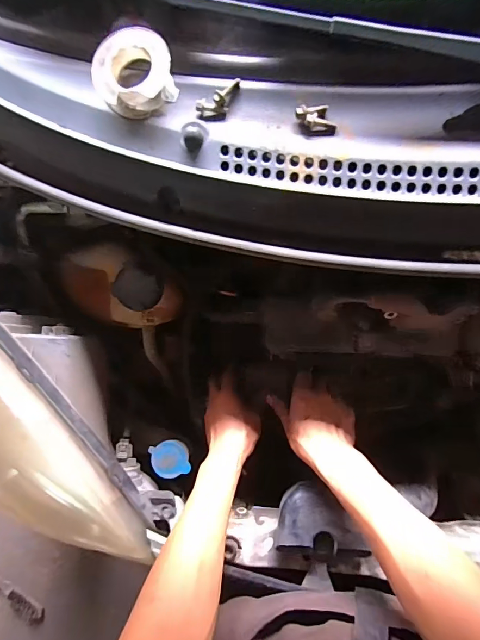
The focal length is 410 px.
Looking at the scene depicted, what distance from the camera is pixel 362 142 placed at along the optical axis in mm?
353

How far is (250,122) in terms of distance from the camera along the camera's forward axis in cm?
36.1

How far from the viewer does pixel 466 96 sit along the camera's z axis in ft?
1.13

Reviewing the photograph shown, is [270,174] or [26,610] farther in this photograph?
[26,610]

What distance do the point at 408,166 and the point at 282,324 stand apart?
224 millimetres

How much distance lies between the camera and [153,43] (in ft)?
1.15

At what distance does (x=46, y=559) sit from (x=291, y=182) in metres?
1.62

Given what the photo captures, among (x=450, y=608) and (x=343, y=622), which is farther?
(x=343, y=622)

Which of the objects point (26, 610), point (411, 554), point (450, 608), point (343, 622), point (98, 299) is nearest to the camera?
point (450, 608)

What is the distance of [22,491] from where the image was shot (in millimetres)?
479

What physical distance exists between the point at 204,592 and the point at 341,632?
0.14m

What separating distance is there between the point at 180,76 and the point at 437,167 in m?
0.23

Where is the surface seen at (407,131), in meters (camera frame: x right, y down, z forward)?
(0.140, -0.157, 0.351)

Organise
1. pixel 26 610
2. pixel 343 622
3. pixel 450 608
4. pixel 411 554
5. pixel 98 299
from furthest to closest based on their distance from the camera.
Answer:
pixel 26 610 → pixel 98 299 → pixel 343 622 → pixel 411 554 → pixel 450 608

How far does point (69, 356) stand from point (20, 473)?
144 mm

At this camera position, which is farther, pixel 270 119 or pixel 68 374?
pixel 68 374

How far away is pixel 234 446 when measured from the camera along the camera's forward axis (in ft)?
1.61

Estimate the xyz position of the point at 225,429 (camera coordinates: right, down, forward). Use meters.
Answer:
(-0.018, 0.136, 0.506)

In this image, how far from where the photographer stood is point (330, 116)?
36.0cm

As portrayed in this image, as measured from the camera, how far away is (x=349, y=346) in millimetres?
482

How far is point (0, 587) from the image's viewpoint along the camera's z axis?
55.22 inches

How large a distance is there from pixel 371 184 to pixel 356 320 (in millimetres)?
171

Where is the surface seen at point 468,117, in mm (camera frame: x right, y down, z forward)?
(185, -163, 343)
